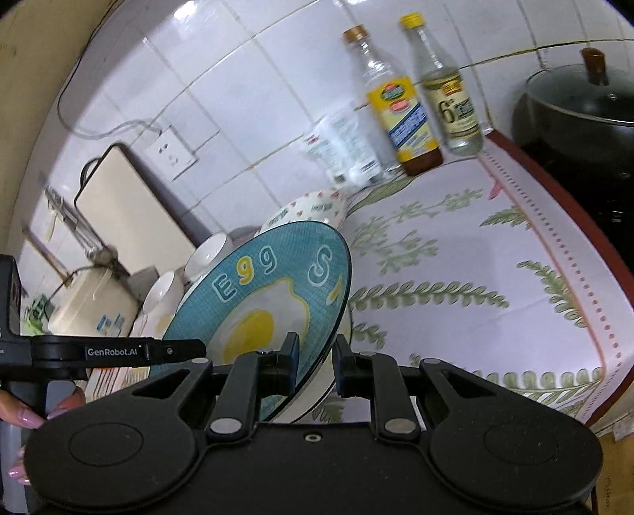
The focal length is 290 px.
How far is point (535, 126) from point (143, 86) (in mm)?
660

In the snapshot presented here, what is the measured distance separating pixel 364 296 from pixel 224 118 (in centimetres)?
39.7

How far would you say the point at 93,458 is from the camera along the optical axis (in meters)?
0.037

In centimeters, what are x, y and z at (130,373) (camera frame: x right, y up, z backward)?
(-41.5, -22.5, -55.8)

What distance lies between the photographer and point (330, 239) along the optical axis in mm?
192

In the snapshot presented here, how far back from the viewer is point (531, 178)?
0.305 metres

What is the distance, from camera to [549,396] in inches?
6.42

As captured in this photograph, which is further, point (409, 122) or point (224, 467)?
point (409, 122)

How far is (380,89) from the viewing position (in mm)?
360

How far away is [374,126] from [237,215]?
34.0 cm

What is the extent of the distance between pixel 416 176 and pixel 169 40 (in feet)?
1.632

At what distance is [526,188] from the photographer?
303 mm

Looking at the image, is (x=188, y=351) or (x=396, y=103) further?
(x=396, y=103)

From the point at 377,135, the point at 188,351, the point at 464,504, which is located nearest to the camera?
the point at 464,504

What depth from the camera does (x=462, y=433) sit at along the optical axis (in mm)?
51

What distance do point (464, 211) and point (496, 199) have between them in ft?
0.162

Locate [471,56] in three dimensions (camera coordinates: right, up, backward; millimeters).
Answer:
(265, 364, -335)

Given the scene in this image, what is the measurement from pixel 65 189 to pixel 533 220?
3.231 feet

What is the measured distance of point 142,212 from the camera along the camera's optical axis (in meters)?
0.576

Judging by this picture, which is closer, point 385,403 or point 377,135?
point 385,403

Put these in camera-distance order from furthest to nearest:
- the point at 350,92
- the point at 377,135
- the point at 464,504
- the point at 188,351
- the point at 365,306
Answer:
the point at 377,135
the point at 350,92
the point at 365,306
the point at 188,351
the point at 464,504

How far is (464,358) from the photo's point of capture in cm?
23.0

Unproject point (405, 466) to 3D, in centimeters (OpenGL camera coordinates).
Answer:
(1.8, -3.6, -4.5)
